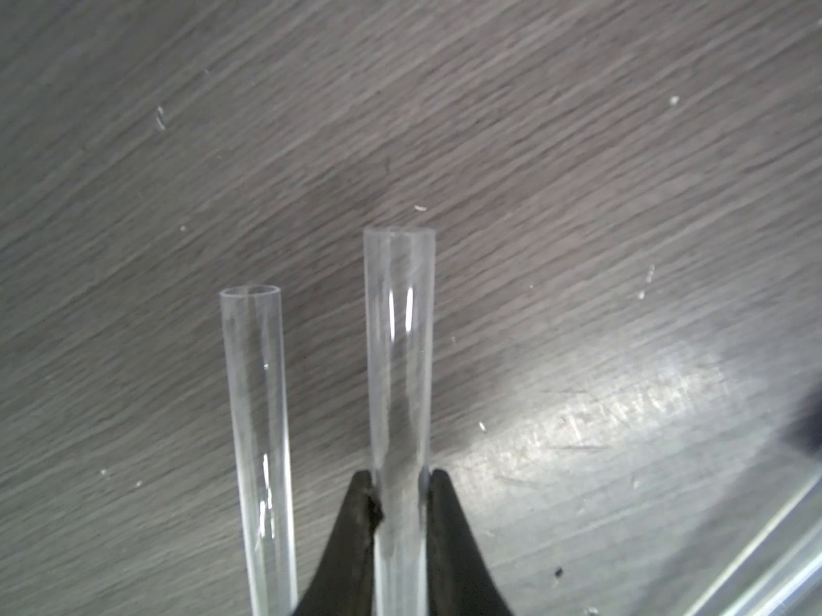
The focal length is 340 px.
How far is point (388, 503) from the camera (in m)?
0.098
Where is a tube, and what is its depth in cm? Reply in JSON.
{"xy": [249, 304], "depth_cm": 10.3}
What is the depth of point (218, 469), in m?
0.115
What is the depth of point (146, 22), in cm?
9.3
